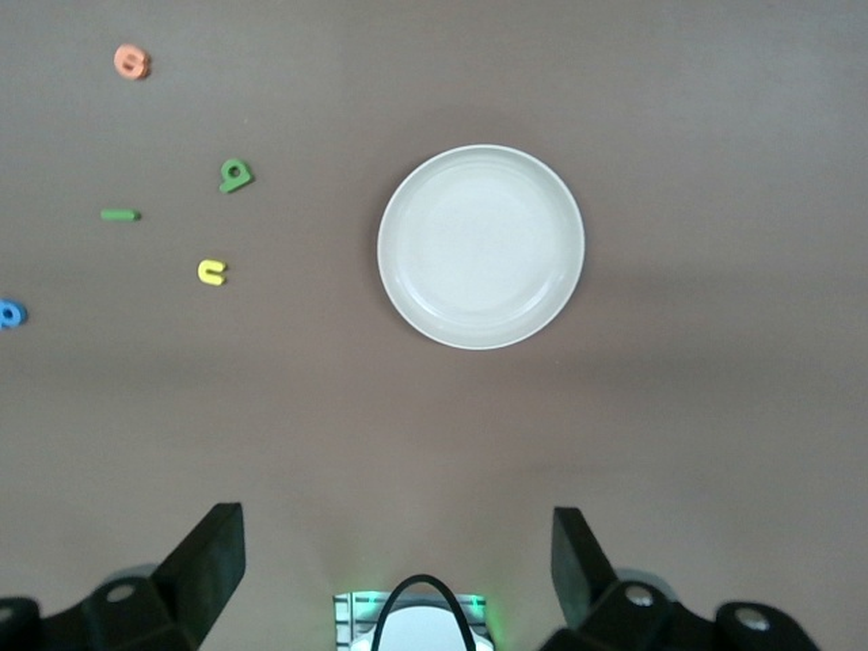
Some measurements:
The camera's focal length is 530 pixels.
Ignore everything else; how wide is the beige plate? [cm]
19.8 cm
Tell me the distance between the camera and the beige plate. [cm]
51.9 cm
